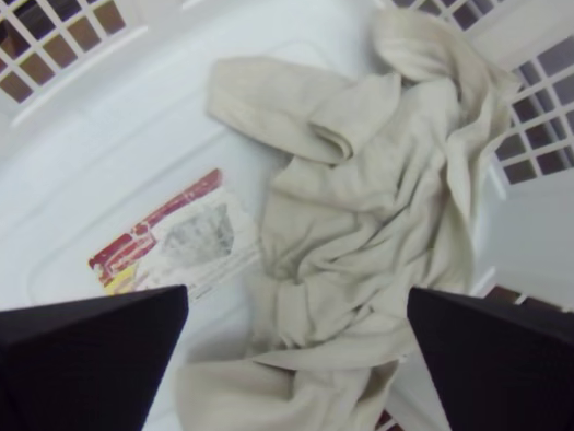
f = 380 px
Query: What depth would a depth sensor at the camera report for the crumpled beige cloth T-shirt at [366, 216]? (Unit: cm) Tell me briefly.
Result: Depth: 25 centimeters.
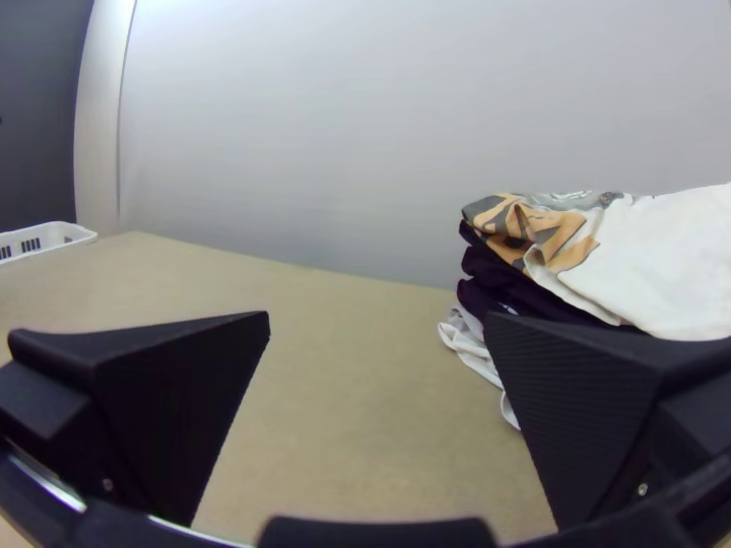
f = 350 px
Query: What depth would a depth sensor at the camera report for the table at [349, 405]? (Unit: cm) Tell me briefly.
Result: Depth: 30 centimeters.
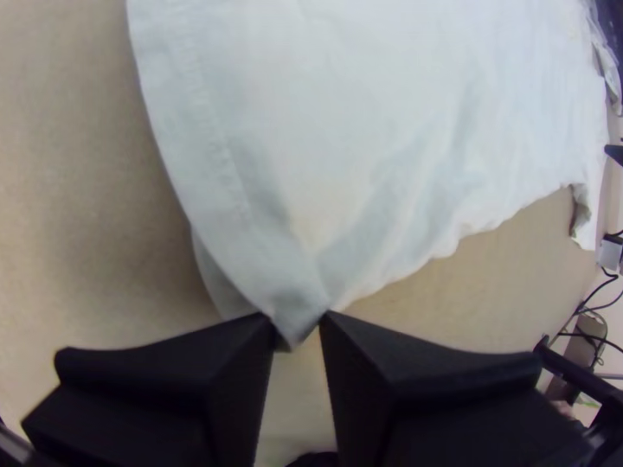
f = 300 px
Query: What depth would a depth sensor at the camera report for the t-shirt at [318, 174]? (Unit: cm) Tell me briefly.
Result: Depth: 13 centimeters.
